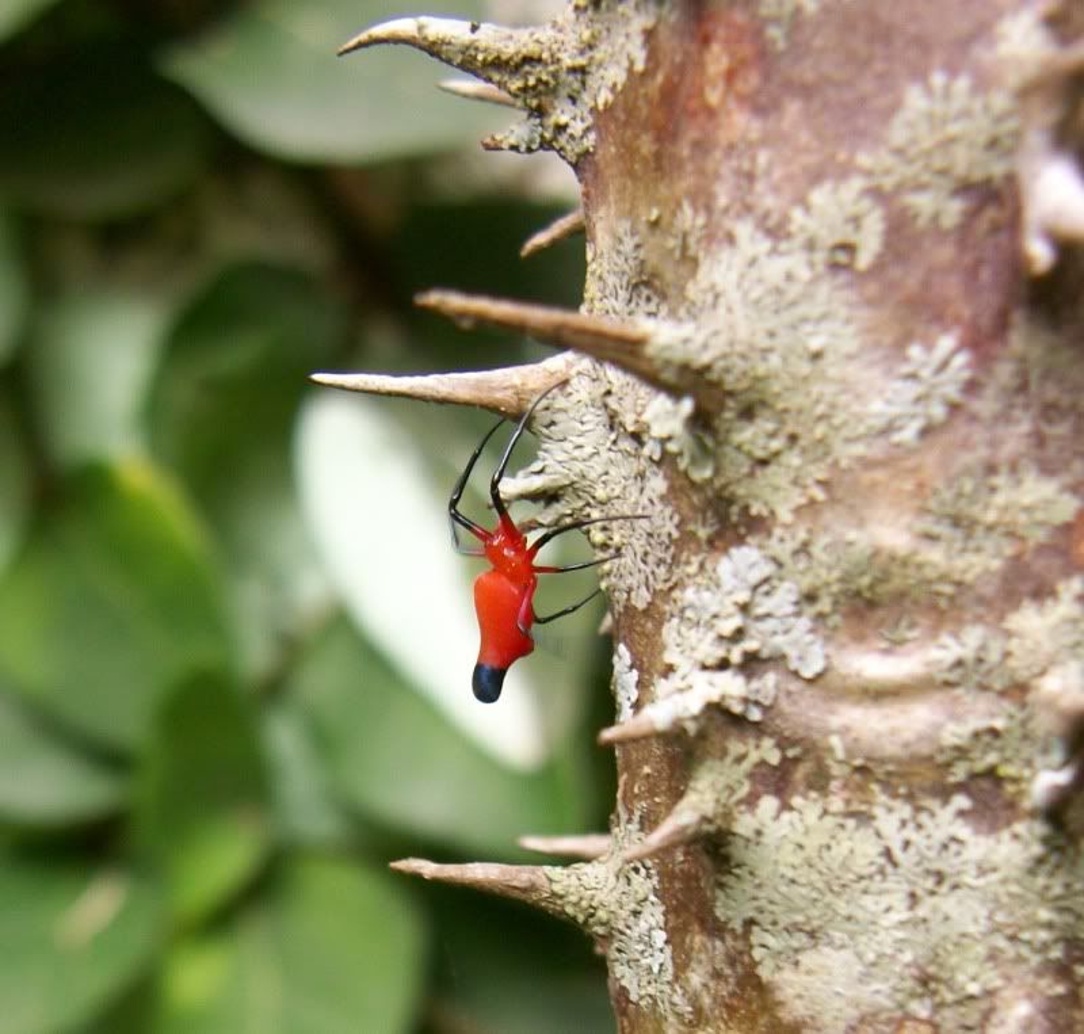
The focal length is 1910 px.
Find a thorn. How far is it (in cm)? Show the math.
Pixel: (464, 384)
Edge pixels: (309, 378), (567, 378)
Span in the image = 567 - 309 = 258 px
Real span: about 1.6 cm
Depth = focal length * real span / span in the image = 1910 * 1.6 / 258 = 11.8 cm
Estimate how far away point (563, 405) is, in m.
0.119
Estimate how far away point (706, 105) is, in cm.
10.7
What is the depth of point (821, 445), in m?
0.105
